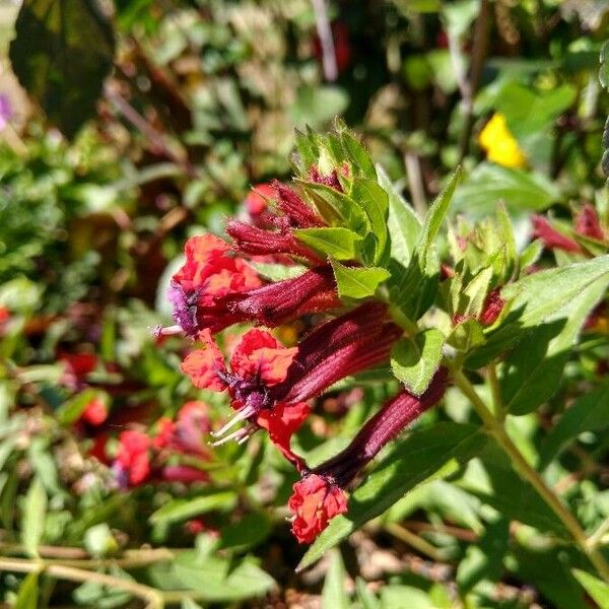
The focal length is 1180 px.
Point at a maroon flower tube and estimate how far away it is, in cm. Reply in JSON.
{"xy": [353, 459], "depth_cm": 15.5}
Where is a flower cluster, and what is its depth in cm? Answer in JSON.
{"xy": [275, 364], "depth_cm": 14.7}
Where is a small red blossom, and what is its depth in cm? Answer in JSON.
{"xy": [206, 286], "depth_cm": 15.0}
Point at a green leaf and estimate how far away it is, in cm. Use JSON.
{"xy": [401, 478], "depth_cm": 15.9}
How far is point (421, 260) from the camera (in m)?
0.155
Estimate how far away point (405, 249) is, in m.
0.168
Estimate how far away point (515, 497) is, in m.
0.185
